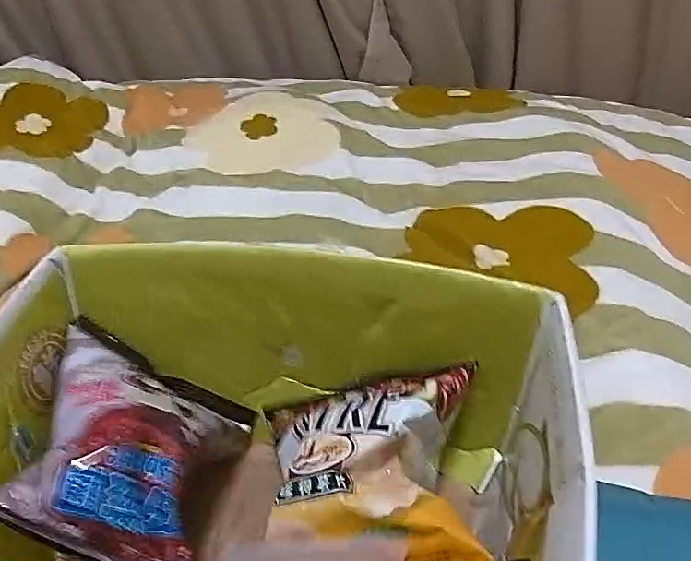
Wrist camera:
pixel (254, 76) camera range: 1396 mm.
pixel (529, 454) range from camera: 228 mm.
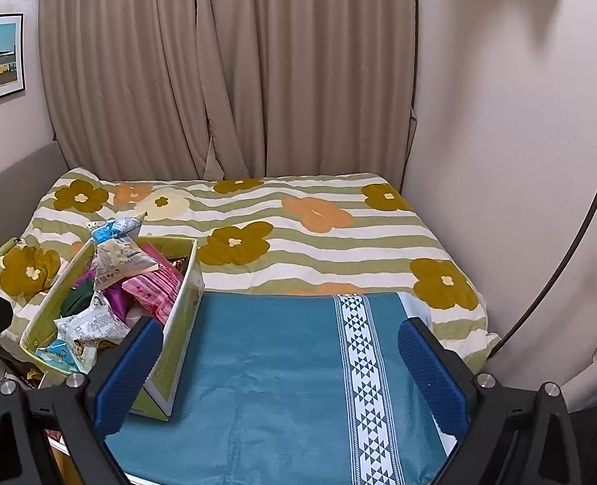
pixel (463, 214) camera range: 1070 mm.
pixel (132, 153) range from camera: 1432 mm.
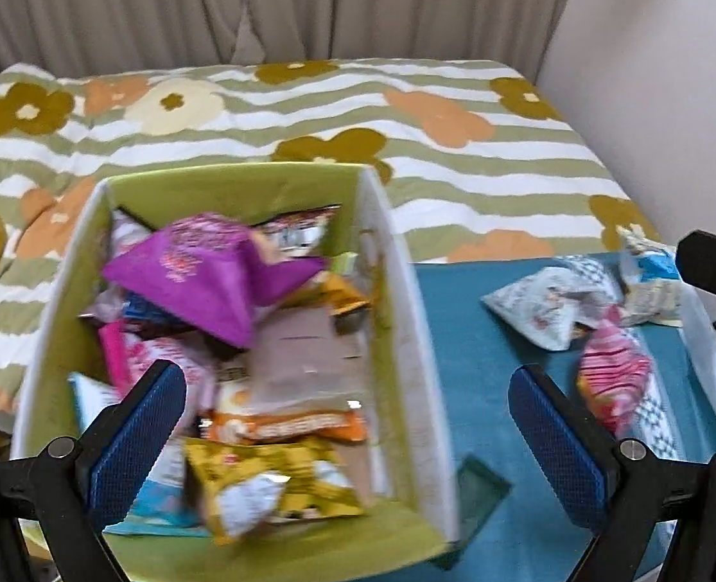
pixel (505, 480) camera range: 307 mm.
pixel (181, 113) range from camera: 891 mm.
